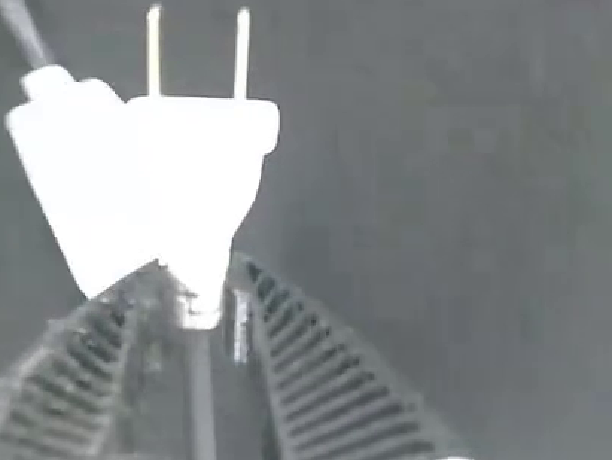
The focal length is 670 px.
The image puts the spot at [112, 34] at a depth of 19 centimeters.
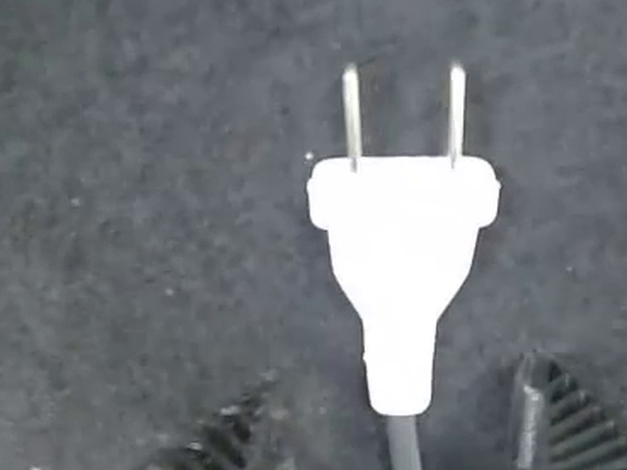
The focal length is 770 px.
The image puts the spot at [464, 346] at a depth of 12 centimeters.
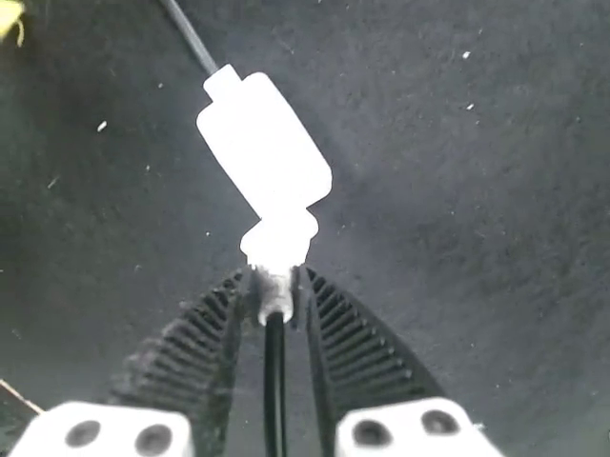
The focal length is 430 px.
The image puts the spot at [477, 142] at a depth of 17 centimeters.
